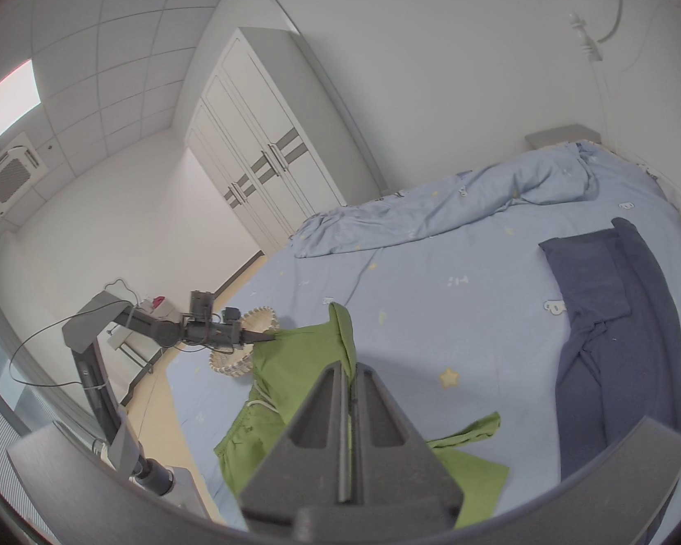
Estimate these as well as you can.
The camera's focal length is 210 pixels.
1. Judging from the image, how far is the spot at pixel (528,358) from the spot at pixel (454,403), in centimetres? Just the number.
13.7
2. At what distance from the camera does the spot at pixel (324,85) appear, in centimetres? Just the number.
129.9
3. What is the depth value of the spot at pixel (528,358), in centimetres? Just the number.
25.4
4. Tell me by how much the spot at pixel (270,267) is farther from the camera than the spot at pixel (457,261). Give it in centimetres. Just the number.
78.7
